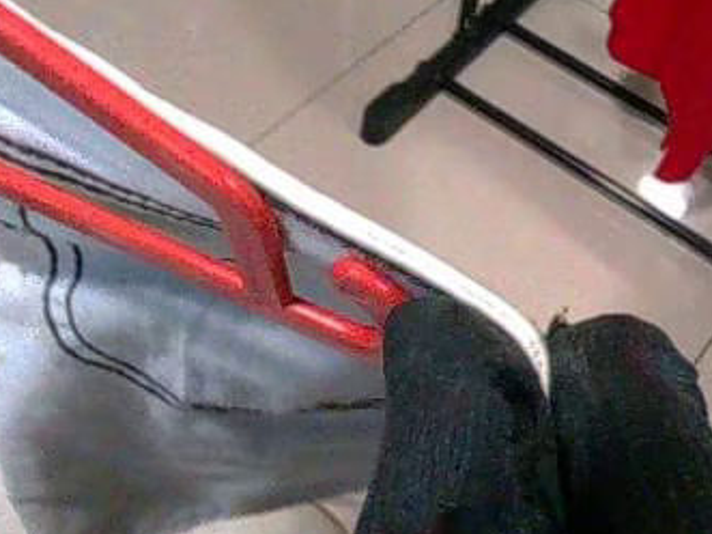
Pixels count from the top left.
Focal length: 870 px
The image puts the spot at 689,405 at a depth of 2.9 in.
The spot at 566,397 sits 3.0 in from the camera.
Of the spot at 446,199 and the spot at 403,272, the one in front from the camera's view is the spot at 403,272.
